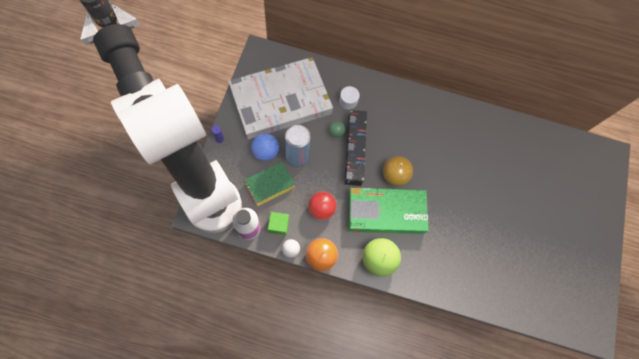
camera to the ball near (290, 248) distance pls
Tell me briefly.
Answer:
The ball near (290, 248) appears at a camera distance of 0.986 m.
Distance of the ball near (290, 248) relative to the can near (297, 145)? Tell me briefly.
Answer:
The distance from the can near (297, 145) to the ball near (290, 248) is 0.226 m.
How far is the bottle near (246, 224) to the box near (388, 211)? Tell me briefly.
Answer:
Measured point to point, the bottle near (246, 224) and the box near (388, 211) are 0.322 m apart.
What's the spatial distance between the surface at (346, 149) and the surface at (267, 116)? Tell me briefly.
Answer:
The surface at (267, 116) lies at a distance from the surface at (346, 149) of about 0.206 m.
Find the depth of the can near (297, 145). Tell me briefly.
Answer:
From where the picture was taken, the can near (297, 145) is about 0.961 m away.
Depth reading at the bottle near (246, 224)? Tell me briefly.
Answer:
The distance between the lens and the bottle near (246, 224) is 0.925 m.
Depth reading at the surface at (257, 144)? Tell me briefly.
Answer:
The camera sees the surface at (257, 144) at a depth of 1.036 m.
